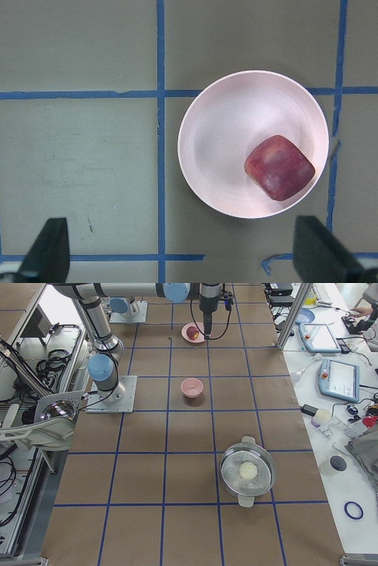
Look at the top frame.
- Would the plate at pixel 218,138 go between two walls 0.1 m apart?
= No.
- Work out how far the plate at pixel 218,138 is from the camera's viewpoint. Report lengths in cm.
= 51
